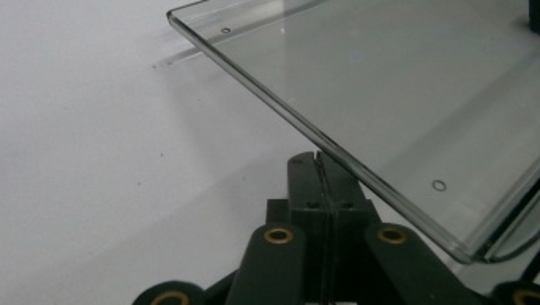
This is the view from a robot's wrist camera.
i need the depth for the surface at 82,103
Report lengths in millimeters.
121 mm

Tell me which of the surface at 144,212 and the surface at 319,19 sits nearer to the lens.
the surface at 144,212

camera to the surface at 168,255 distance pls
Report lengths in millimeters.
98 mm

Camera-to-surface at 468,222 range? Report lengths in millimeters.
99 mm

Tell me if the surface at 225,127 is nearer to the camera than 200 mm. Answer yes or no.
yes

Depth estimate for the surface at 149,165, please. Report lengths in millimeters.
112 mm

